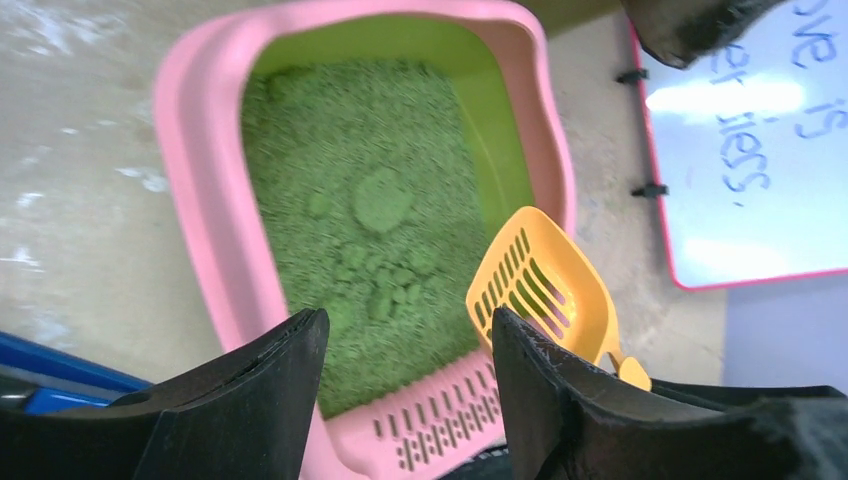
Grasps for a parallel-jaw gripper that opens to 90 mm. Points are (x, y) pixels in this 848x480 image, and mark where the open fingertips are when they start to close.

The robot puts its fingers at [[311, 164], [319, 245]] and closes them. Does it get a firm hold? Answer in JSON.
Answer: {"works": true}

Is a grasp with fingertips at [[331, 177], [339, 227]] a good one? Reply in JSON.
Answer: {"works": false, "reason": "slips"}

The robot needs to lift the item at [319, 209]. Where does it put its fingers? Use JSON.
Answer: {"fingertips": [[312, 180], [321, 230]]}

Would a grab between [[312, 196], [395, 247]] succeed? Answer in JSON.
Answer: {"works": false, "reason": "slips"}

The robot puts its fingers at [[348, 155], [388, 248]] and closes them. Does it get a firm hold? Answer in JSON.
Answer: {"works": false, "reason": "blocked"}

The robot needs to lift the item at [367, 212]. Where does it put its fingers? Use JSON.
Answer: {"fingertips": [[334, 229], [410, 177]]}

